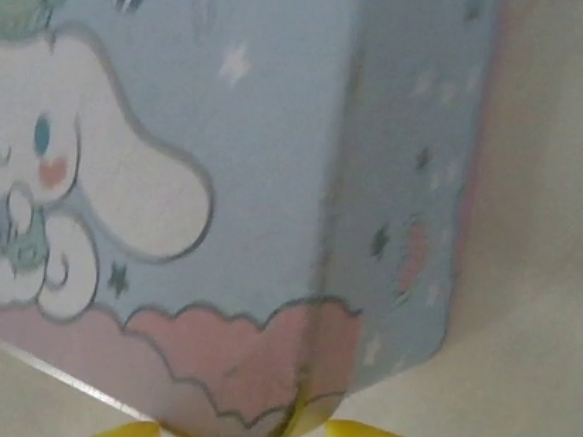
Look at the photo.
The spot at pixel x=36, y=105 lies at roughly 11 centimetres from the camera.
The photo places the spot at pixel x=552, y=170 at a depth of 13 centimetres.
Along the camera's viewing axis, the spot at pixel x=515, y=383 is 13 centimetres out.
The scene depth at the spot at pixel x=43, y=183 is 11 centimetres.
The spot at pixel x=548, y=207 has a depth from the camera of 13 centimetres.
The spot at pixel x=450, y=311 appears at a camera distance of 14 centimetres.
The distance from the camera to the spot at pixel x=262, y=111 is 8 centimetres.
